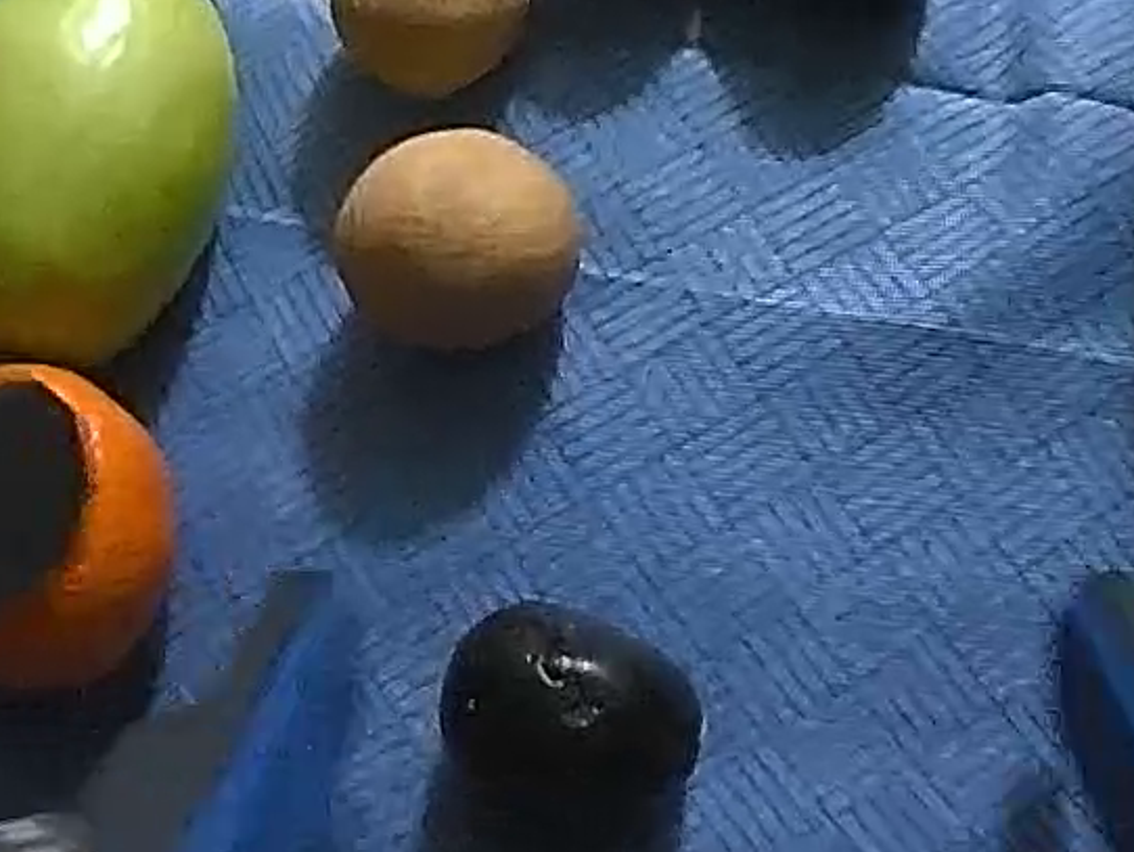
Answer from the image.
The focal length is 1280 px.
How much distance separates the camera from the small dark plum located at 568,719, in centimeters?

The depth is 11.5 cm.

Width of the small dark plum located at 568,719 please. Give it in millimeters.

25 mm wide.

